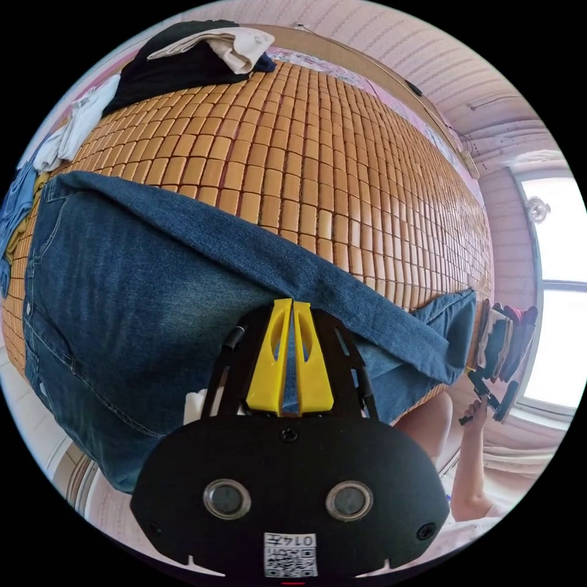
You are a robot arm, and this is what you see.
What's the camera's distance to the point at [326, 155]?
19.0 cm.
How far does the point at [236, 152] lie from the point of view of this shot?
15.0 cm.
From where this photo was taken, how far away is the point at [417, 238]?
26.1 cm.
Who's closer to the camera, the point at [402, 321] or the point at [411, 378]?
The point at [402, 321].
